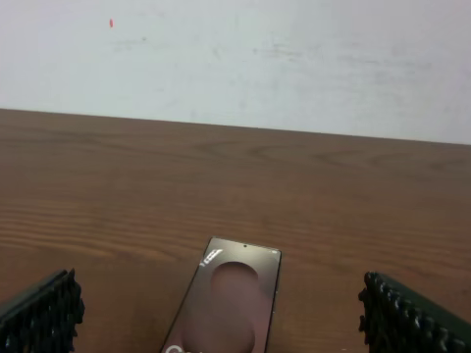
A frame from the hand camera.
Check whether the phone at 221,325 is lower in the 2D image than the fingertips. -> Yes.
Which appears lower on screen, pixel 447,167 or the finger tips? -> The finger tips.
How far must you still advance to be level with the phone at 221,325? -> Around 10.8 centimeters.
